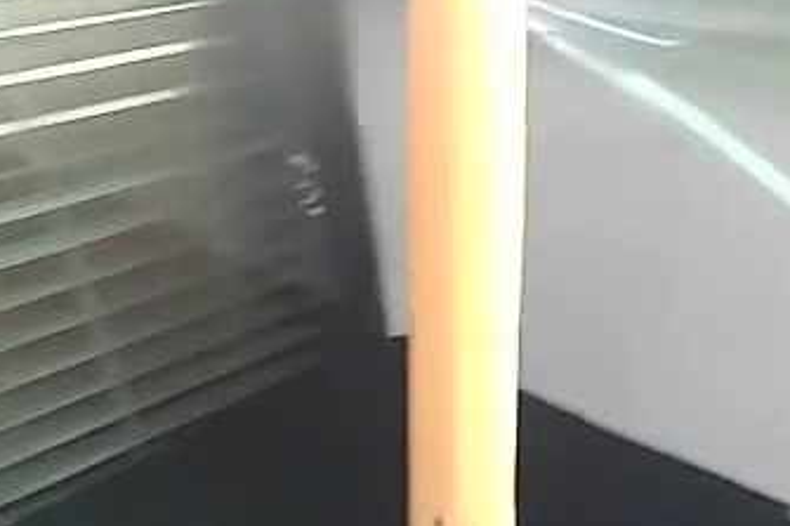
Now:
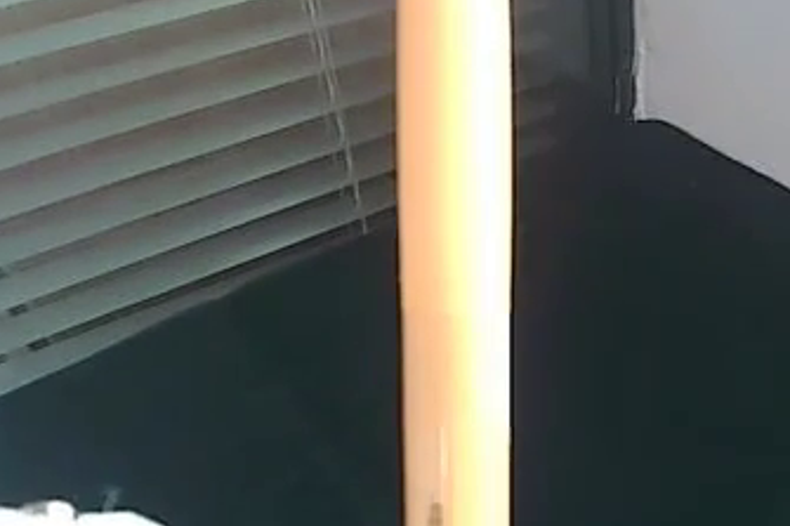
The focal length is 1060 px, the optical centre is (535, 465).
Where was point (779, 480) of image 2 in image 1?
out of view
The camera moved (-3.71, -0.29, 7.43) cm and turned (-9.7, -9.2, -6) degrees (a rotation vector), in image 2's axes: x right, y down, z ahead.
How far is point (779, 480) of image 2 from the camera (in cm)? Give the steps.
Same point in image 1: out of view, so can't triangulate
Depth ≈ 50.7 cm
